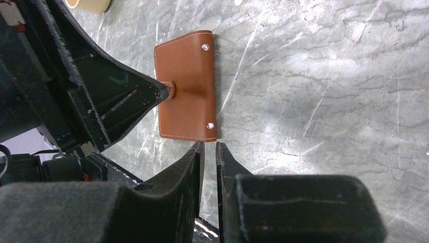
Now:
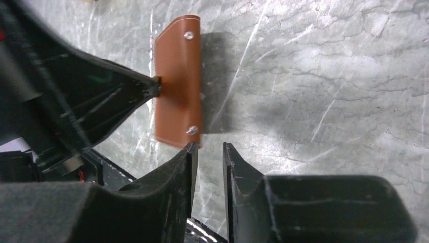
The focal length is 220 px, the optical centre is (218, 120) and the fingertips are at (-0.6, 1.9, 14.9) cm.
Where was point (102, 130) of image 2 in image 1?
[120, 129]
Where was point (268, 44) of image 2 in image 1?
[263, 49]
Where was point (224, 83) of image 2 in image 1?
[224, 85]
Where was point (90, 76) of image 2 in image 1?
[110, 77]
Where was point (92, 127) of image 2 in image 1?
[112, 126]
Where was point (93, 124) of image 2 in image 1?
[113, 123]
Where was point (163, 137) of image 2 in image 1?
[174, 134]
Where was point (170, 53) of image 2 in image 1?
[182, 62]
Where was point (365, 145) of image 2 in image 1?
[350, 137]
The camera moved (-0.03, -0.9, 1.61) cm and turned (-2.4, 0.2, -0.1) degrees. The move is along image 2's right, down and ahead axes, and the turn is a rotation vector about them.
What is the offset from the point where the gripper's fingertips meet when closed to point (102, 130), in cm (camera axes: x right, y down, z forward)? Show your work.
Match in image 1: (120, 129)
Lens distortion: too large to triangulate
Depth ≈ 16.2 cm
Right of the camera = (x - centre x) * depth / focal length = (102 - 218) * 16.2 / 220 = -8.5 cm
Down from the camera = (y - centre y) * depth / focal length = (130 - 120) * 16.2 / 220 = 0.7 cm
From the fingertips = (right, down, depth) - fingertips = (-8.5, 0.7, 16.2) - (-0.6, 1.9, 14.9) = (-7.9, -1.2, 1.3) cm
Between the fingers? no
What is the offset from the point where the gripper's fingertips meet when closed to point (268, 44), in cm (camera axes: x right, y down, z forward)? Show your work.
Match in image 1: (263, 49)
Lens distortion: small
With the camera's turn undone = (263, 49) rotated by (2.4, -0.2, 0.1) degrees = (263, 39)
Shift in x = 263 - 268 = -5 px, too small to triangulate
Depth ≈ 16.1 cm
Right of the camera = (x - centre x) * depth / focal length = (268 - 218) * 16.1 / 220 = 3.7 cm
Down from the camera = (y - centre y) * depth / focal length = (44 - 120) * 16.1 / 220 = -5.6 cm
From the fingertips = (right, down, depth) - fingertips = (3.7, -5.6, 16.1) - (-0.6, 1.9, 14.9) = (4.3, -7.5, 1.2) cm
Between the fingers? no
